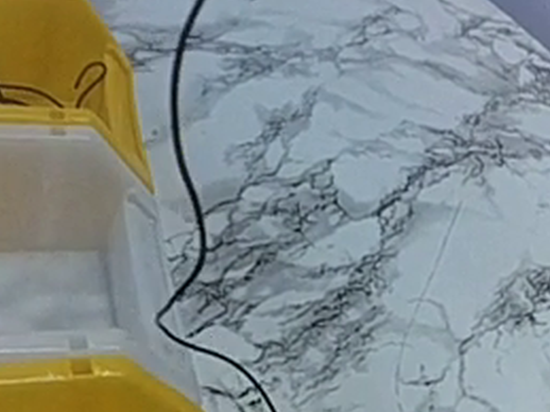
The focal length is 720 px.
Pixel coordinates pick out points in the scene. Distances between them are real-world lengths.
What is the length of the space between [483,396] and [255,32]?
342 millimetres

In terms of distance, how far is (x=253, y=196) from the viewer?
44.4 cm

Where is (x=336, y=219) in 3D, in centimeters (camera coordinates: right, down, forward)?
(3.9, 0.9, 45.2)

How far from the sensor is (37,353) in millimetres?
238

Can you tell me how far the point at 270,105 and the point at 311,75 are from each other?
0.202ft

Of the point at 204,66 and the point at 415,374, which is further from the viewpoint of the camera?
the point at 204,66

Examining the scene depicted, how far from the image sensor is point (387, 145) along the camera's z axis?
1.726ft

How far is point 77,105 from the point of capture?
40.9 cm

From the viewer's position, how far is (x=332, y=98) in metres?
0.55

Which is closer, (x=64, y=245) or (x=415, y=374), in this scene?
(x=64, y=245)

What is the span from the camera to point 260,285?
15.55 inches

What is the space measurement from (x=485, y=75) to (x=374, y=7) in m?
0.13

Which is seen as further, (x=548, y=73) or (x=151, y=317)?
(x=548, y=73)

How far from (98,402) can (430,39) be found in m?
0.53

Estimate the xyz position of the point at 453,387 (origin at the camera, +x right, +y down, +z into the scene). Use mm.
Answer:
(99, 102, 384)

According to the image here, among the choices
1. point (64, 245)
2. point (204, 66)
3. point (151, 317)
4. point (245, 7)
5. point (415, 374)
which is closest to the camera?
point (151, 317)

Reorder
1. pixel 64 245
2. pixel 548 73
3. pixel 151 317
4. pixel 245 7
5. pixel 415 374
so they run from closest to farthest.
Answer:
pixel 151 317 → pixel 64 245 → pixel 415 374 → pixel 245 7 → pixel 548 73

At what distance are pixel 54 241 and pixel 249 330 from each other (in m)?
0.11

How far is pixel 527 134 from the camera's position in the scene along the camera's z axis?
608 mm

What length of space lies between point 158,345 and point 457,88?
1.369 ft

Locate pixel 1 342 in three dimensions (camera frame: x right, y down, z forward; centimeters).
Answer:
(-9.7, 4.6, 23.6)

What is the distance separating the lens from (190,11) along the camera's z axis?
1.876ft

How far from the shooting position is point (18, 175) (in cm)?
31.7
